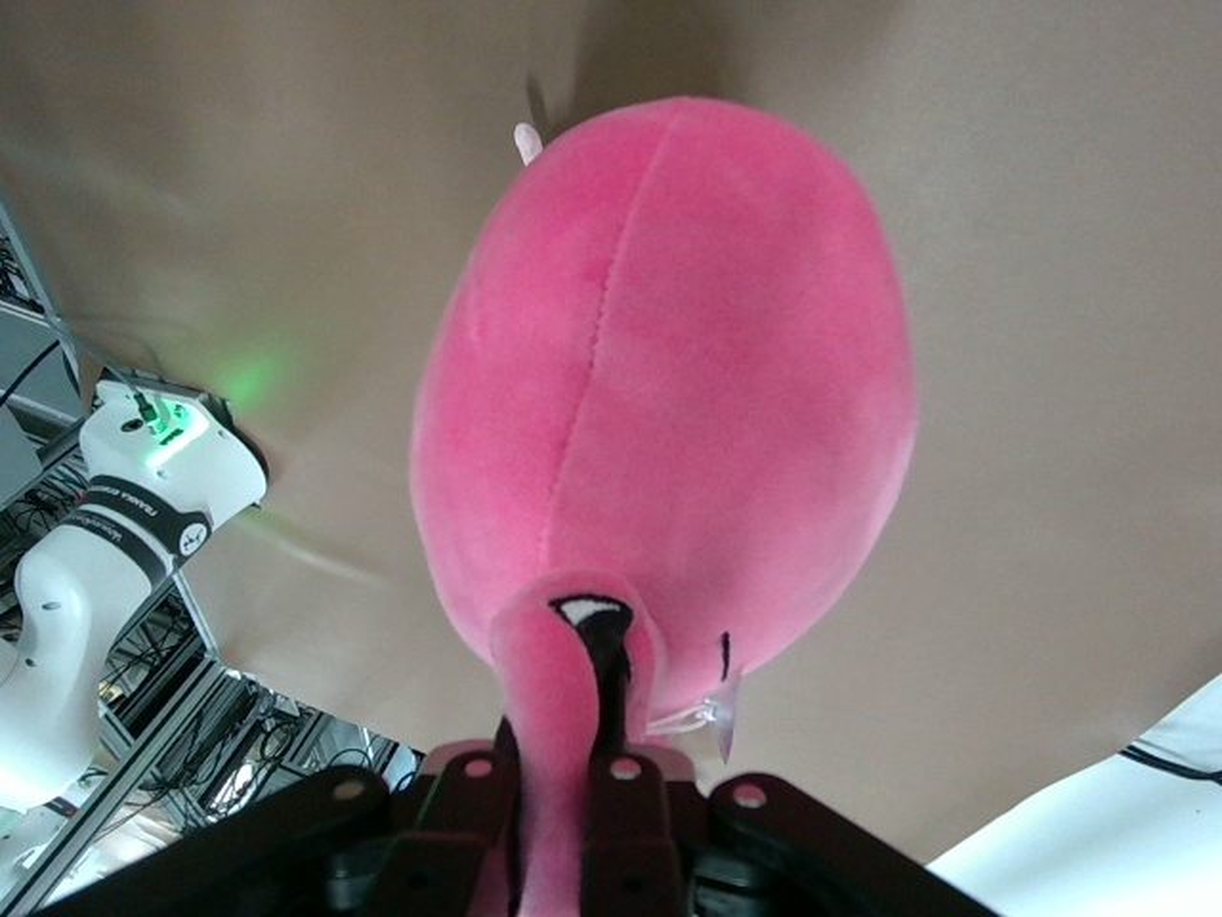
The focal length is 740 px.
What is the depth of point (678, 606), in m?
0.15
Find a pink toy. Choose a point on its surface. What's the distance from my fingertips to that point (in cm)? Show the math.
Where the fingertips would meet: pixel (570, 746), depth ≈ 16.4 cm
Pink toy: pixel (669, 402), depth ≈ 15.2 cm
Forward = object depth − fingertip depth = 15.2 − 16.4 = -1.2 cm
Right of the fingertips ≈ 2.1 cm
Down from the fingertips ≈ -7.5 cm
Straight-line distance = √(forward² + right² + down²) = √((-1.2)² + 2.1² + (-7.5)²) = 7.9 cm
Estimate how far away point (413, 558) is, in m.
0.90
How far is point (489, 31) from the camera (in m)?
0.44
